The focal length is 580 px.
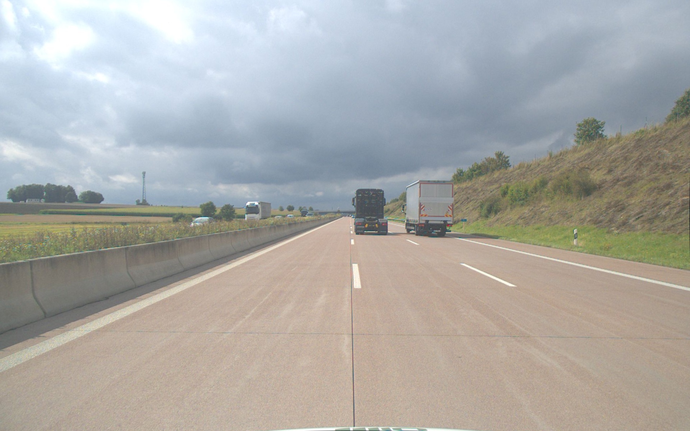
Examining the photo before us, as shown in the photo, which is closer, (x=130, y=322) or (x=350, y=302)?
(x=130, y=322)

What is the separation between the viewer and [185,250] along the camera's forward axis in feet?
52.4

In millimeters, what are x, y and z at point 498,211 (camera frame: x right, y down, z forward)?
(16626, -77, 65027)

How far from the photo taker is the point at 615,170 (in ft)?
155

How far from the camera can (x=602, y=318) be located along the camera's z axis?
347 inches

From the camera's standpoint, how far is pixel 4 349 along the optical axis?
6416 millimetres

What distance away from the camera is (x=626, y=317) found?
8.96 m

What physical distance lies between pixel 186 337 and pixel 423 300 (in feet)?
15.2

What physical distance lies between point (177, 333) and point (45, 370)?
1.94m

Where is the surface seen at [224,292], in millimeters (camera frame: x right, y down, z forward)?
(-2458, 1490, 11272)

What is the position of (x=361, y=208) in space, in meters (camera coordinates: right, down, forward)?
(0.88, -0.31, 47.91)

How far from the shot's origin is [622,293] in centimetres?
1176

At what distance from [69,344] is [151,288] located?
201 inches

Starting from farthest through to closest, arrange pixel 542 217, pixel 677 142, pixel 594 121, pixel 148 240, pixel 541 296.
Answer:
pixel 594 121
pixel 542 217
pixel 677 142
pixel 148 240
pixel 541 296

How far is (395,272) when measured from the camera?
15.5 metres

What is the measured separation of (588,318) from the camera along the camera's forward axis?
347 inches

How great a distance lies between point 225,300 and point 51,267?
2.80m

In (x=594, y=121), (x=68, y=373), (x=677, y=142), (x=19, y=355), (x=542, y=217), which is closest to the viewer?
(x=68, y=373)

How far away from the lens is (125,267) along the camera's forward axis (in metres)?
11.7

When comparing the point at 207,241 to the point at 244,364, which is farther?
the point at 207,241

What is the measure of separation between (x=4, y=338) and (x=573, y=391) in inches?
257

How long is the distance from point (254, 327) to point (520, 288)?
21.8ft

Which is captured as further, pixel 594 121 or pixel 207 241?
pixel 594 121
